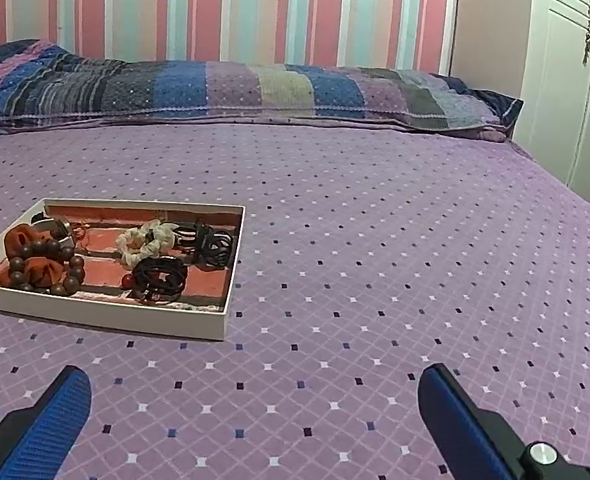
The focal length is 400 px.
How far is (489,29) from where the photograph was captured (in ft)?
4.666

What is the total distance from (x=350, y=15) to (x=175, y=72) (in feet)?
3.006

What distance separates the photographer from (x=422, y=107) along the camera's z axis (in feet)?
4.288

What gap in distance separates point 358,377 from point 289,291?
14.5 centimetres

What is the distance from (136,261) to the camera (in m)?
0.455

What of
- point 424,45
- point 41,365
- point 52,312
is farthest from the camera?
point 424,45

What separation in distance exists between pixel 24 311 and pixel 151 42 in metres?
1.597

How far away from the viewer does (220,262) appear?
1.578ft

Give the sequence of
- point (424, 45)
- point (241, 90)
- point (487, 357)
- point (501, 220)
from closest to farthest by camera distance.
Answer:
1. point (487, 357)
2. point (501, 220)
3. point (241, 90)
4. point (424, 45)

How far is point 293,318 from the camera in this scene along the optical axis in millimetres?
422

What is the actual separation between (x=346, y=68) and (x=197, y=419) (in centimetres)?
154.2

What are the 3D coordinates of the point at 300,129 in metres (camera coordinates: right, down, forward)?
(0.019, -0.327, 1.152)

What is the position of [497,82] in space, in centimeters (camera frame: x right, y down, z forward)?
(86.1, -65.8, 143.2)

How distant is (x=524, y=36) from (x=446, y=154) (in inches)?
27.86

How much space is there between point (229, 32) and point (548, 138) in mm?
1448

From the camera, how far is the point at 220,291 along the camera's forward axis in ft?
1.461

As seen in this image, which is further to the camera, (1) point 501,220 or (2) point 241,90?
(2) point 241,90

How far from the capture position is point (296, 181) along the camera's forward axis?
0.764 m

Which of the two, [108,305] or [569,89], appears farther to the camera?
[569,89]

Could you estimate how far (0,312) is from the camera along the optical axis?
35.7 cm

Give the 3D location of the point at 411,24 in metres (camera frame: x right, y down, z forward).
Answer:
(0.589, -1.039, 1.680)

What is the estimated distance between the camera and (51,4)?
137.4 cm

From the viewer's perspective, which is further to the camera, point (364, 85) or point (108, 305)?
point (364, 85)
